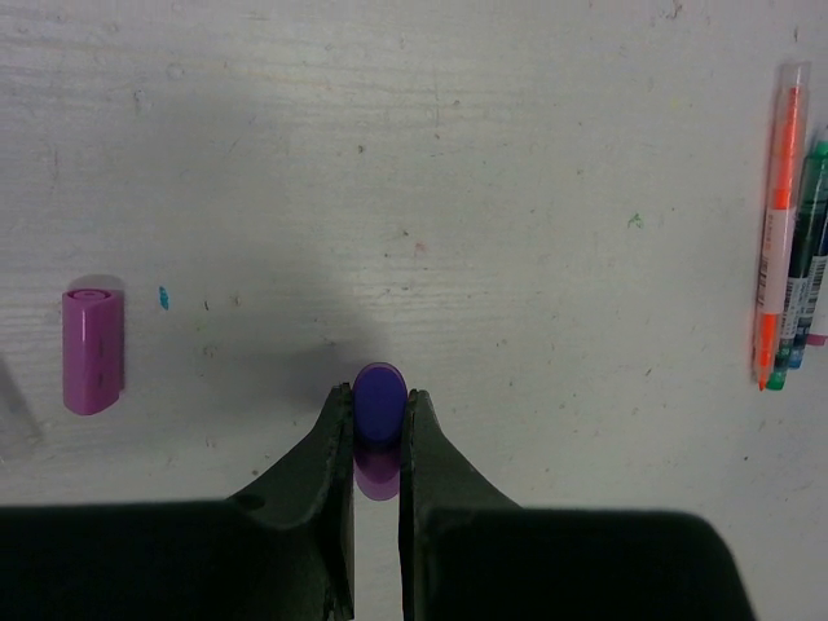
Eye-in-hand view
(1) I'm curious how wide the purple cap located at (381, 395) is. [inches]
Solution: 0.5 in
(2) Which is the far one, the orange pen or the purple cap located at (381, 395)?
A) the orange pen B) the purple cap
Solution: A
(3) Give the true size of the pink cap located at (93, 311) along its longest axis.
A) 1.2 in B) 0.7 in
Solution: A
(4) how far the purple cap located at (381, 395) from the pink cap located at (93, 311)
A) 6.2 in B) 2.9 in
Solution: B
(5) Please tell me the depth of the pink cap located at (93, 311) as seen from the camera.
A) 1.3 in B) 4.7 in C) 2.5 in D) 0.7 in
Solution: B
